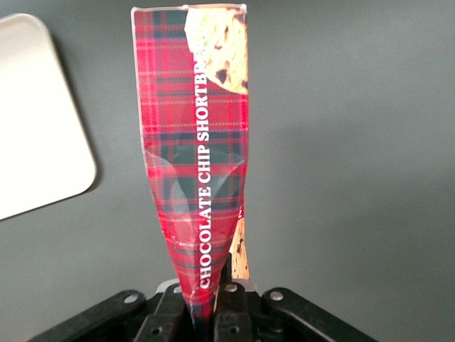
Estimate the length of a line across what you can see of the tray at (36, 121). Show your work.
Physical size: about 24.3 cm
Opposite edges: (48, 31), (48, 204)
Size in pixels = 204 - 31 = 173 px
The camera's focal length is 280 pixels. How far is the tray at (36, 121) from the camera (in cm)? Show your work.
Distance = focal length * physical size / size in pixels = 280 * 24.3 / 173 = 39.3 cm
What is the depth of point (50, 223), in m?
0.40
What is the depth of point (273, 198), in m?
0.39
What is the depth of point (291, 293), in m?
0.11
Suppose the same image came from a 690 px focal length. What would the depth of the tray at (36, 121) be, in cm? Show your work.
Distance = focal length * physical size / size in pixels = 690 * 24.3 / 173 = 96.9 cm
